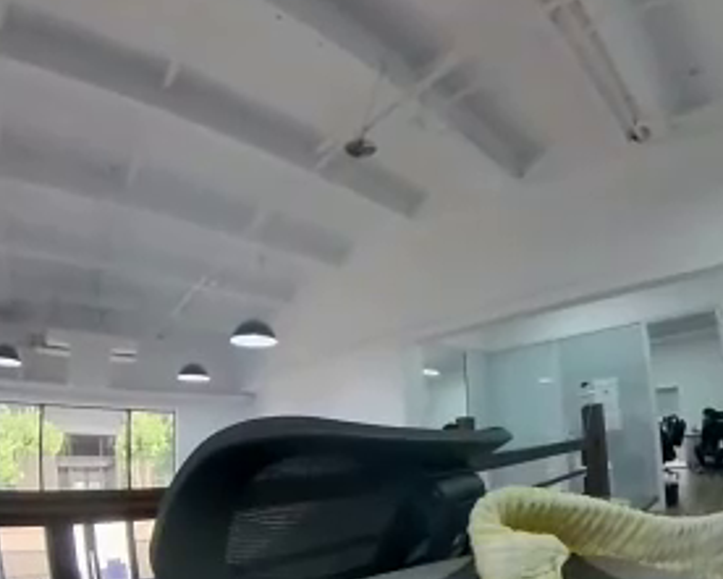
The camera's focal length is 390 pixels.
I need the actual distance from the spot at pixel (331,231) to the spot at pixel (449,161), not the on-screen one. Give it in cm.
207.0 centimetres
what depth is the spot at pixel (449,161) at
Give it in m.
4.035 metres
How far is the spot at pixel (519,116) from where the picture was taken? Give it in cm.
318.7 centimetres
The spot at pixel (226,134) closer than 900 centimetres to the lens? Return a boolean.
true
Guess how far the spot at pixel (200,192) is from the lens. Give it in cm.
486.2 centimetres
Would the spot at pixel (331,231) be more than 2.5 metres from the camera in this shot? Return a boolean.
true
